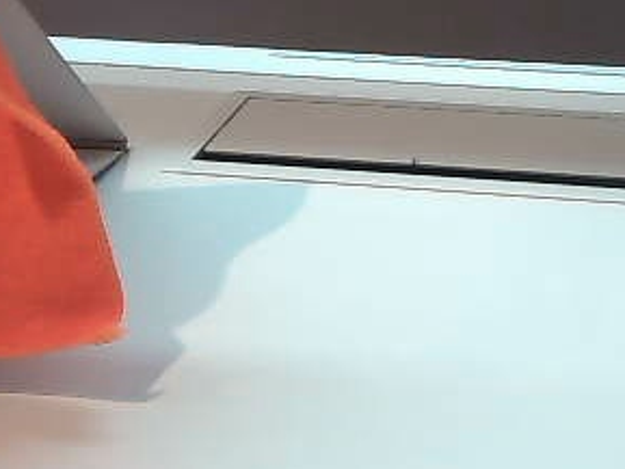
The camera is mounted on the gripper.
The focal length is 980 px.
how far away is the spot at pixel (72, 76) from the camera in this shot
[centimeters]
~49.7 cm

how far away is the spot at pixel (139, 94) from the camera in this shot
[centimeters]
~64.8 cm

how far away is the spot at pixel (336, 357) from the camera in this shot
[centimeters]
~39.0 cm

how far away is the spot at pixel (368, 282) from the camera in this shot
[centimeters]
~43.5 cm

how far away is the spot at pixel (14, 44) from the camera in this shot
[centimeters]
~45.0 cm

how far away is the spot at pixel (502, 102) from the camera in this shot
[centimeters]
~59.7 cm

